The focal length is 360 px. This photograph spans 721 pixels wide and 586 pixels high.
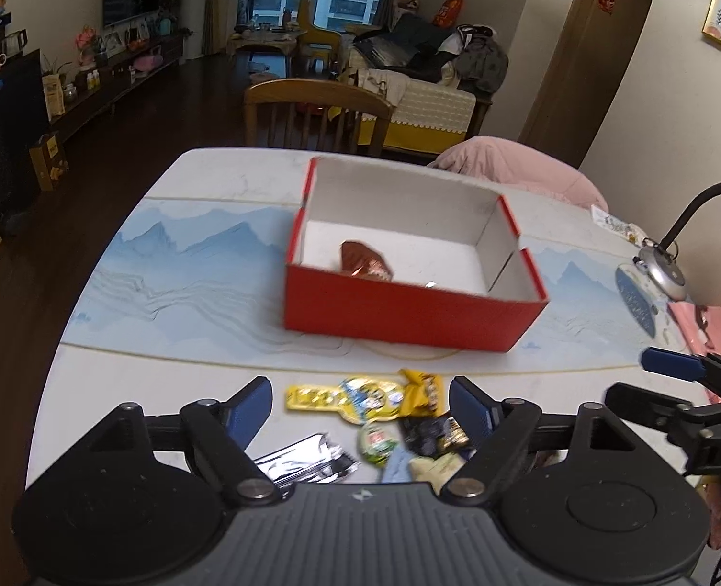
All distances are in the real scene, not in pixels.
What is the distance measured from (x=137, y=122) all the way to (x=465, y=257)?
2.84 m

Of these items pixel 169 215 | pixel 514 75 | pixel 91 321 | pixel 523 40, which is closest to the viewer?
pixel 91 321

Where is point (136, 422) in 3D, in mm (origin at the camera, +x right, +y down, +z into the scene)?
(-60, 35, 78)

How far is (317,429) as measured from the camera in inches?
12.92

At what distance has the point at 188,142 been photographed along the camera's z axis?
2.06 m

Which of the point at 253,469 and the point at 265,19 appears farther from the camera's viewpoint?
the point at 265,19

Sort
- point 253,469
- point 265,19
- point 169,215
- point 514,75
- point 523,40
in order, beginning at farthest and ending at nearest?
point 265,19 → point 514,75 → point 523,40 → point 169,215 → point 253,469

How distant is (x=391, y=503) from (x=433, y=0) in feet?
14.16

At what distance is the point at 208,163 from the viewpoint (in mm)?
597

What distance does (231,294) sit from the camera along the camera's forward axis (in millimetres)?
416

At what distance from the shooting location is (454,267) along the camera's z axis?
520 mm

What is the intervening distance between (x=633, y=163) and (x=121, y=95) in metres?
3.55

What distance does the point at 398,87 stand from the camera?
1749 millimetres

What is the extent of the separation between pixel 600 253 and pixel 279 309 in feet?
2.22

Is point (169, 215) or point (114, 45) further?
point (114, 45)

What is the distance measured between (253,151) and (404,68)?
1.65m

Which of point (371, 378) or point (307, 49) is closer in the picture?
point (371, 378)

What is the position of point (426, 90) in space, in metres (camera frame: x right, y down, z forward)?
(0.371, -1.146, 1.776)

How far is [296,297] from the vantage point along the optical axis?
34.8 centimetres

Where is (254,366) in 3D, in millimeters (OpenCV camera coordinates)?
(-111, 76, 360)

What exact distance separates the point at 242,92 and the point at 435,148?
1923 mm

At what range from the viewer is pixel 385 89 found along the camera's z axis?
175.1 centimetres

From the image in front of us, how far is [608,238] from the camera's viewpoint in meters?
0.71
